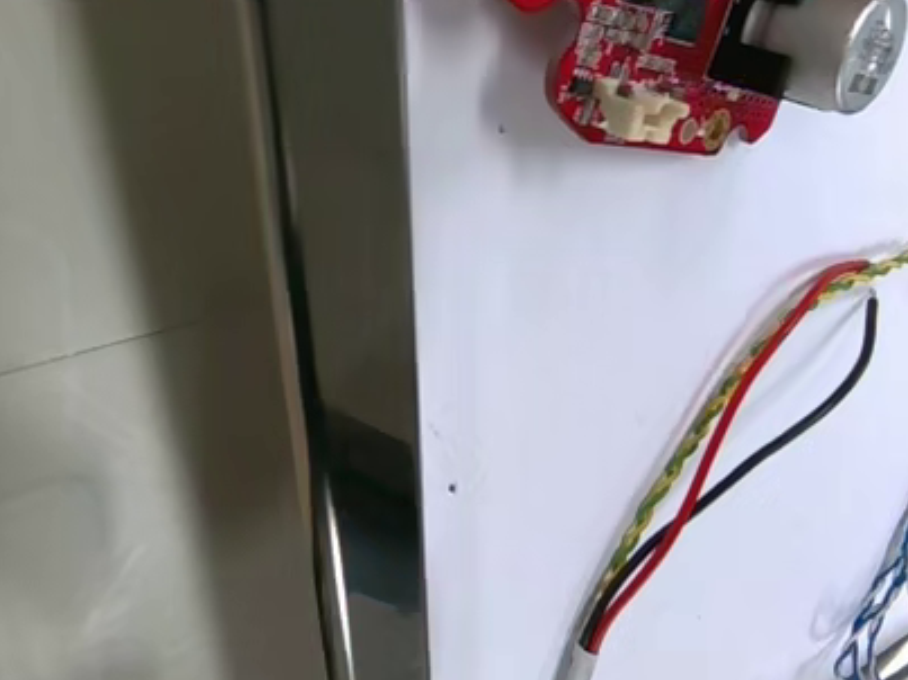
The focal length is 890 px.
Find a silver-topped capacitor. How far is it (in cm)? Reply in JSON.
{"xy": [841, 43], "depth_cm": 10.6}
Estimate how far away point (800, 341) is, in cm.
17.7
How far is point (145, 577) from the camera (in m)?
0.114
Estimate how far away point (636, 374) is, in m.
0.152
